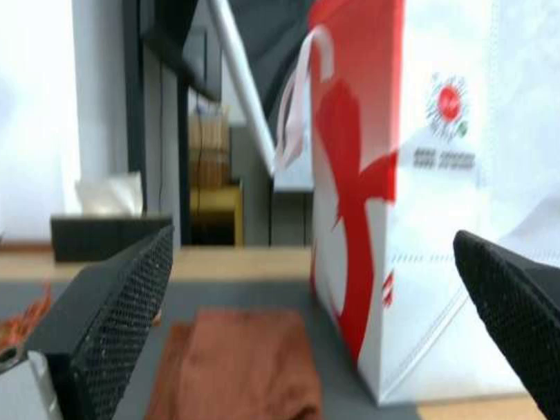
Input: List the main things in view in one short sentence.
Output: A reddish-brown folded cloth, a red and white bag, a dark box with a white tissue, stringy orange material and two black gripper fingers are in view.
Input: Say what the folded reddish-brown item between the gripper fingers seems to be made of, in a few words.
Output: Soft fabric
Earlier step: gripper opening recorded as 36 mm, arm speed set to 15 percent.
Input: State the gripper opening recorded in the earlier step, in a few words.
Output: 36 mm
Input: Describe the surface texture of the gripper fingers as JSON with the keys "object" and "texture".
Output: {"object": "gripper fingers", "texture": "fine raised grid of small bumps"}
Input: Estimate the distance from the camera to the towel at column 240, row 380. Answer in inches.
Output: From where the picture was taken, the towel at column 240, row 380 is about 11.9 inches away.
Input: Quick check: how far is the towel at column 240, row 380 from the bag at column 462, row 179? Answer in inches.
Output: Straight-line distance, the towel at column 240, row 380 to the bag at column 462, row 179: 9.6 inches.
